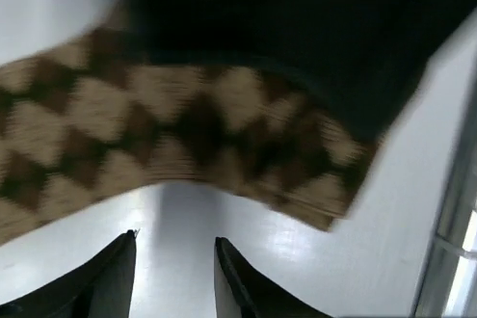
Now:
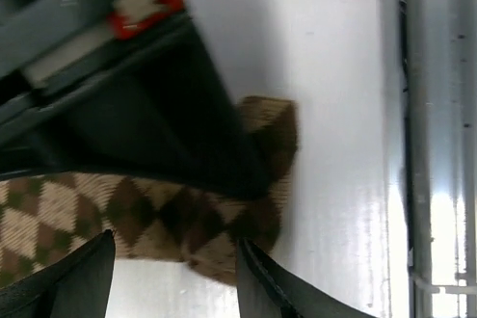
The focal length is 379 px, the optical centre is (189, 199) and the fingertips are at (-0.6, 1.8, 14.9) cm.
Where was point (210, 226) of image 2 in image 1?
[311, 164]
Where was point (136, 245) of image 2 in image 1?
[203, 169]
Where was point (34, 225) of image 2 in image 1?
[58, 128]
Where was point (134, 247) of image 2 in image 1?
[201, 171]
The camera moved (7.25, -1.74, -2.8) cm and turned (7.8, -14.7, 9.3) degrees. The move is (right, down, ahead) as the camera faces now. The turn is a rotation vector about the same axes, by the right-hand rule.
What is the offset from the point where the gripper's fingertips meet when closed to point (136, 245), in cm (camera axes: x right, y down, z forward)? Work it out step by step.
Same point in image 1: (203, 169)
Lens distortion: small
Without the rotation = (203, 169) rotated by (-7.8, 14.7, -9.3) degrees = (302, 210)
Parallax in x = 302 − 136 = 166 px
Pixels from centre = 302 − 189 = 113 px
Depth = (focal length × move right − pixels from centre × move ahead) ÷ parallax = (379 × 7.25 − 113 × (-2.8)) ÷ 166 = (2747.75 − (-316.4)) ÷ 166 = 3064.15 ÷ 166 = 18.5 cm
Right of the camera = (x − centre x) × depth ÷ focal length = (136 − 189) × 18.5 ÷ 379 = -2.6 cm
Down from the camera = (y − centre y) × depth ÷ focal length = (245 − 199) × 18.5 ÷ 379 = 2.2 cm
From the fingertips = (right, down, depth) − fingertips = (-2.6, 2.2, 18.5) − (-0.6, 1.8, 14.9) = (-2.0, 0.4, 3.6) cm
Between the fingers? no
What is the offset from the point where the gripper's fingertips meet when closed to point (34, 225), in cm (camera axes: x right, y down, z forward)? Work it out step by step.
Same point in image 1: (58, 128)
Lens distortion: small
Without the rotation = (58, 128) rotated by (-7.8, 14.7, -9.3) degrees = (156, 196)
Parallax in x = 156 − 34 = 122 px
Pixels from centre = 156 − 189 = -33 px
Depth = (focal length × move right − pixels from centre × move ahead) ÷ parallax = (379 × 7.25 − (-33) × (-2.8)) ÷ 122 = (2747.75 − 92.4) ÷ 122 = 2655.35 ÷ 122 = 21.8 cm
Right of the camera = (x − centre x) × depth ÷ focal length = (34 − 189) × 21.8 ÷ 379 = -8.9 cm
Down from the camera = (y − centre y) × depth ÷ focal length = (225 − 199) × 21.8 ÷ 379 = 1.5 cm
From the fingertips = (right, down, depth) − fingertips = (-8.9, 1.5, 21.8) − (-0.6, 1.8, 14.9) = (-8.3, -0.3, 6.9) cm
Between the fingers? no
